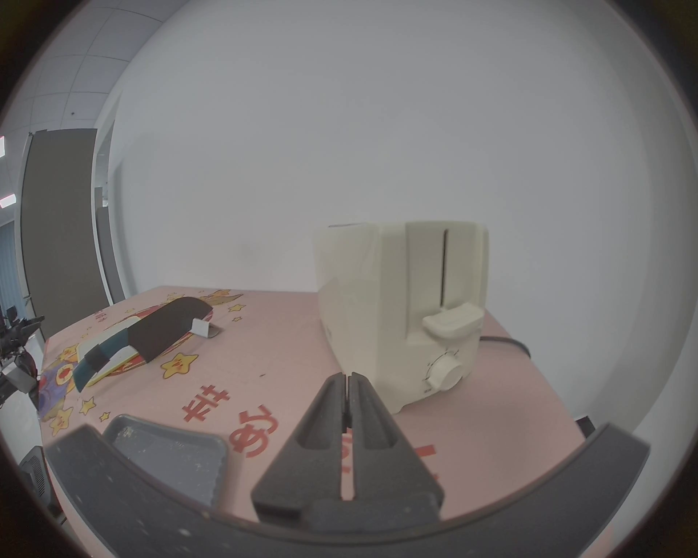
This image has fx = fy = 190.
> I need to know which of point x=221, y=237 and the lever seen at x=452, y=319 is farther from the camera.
point x=221, y=237
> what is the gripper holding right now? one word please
nothing
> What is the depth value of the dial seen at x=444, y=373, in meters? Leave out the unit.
0.130
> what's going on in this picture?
a gripper is pointed at a cream toaster on a pink table with a grey tray and a dark object lying on it, in front of a plain white wall.
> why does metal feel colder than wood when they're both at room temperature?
metal conducts heat away from your hand faster than wood does.
